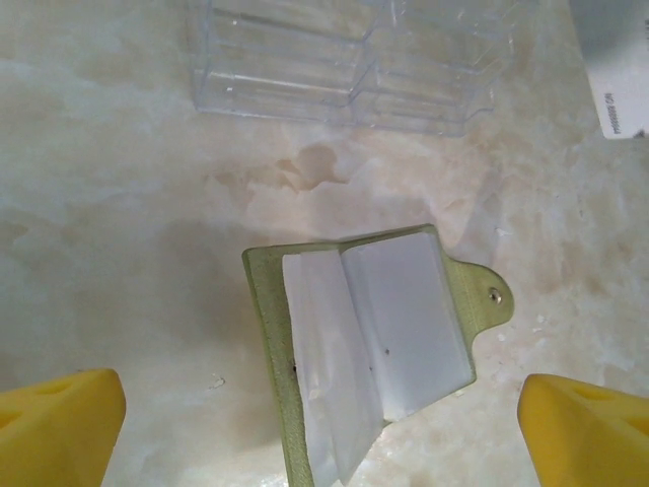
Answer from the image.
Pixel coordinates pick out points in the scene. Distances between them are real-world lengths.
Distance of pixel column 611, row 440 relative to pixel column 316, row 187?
Roughly 0.187 m.
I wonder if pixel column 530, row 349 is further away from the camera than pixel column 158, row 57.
yes
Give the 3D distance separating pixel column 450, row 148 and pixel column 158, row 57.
Just about 0.202 m.
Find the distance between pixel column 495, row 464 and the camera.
Maybe 0.252 m.
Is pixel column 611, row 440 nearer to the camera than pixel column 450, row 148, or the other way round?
Pixel column 611, row 440 is closer.
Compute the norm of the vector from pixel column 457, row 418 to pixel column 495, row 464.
Best guess: 0.042 m.
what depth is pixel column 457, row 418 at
It's 0.246 m away.
